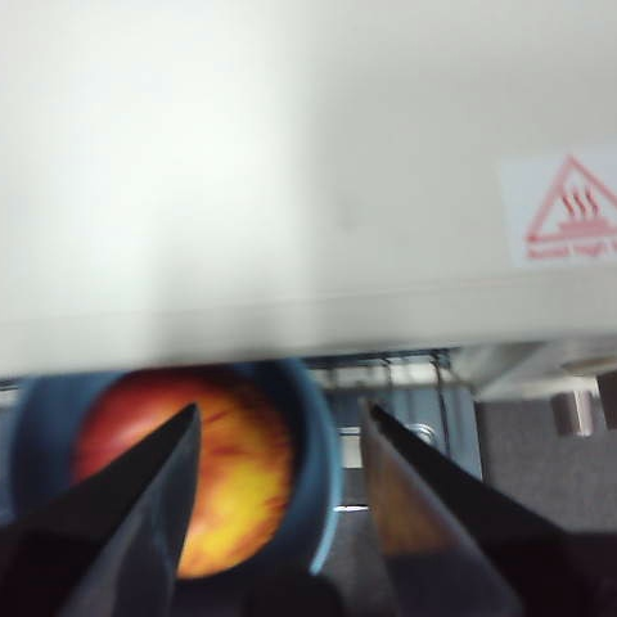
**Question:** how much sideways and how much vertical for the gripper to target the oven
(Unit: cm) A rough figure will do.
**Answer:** Left 2 cm and up 5 cm

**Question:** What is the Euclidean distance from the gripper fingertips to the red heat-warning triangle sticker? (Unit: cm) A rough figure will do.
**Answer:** 8 cm

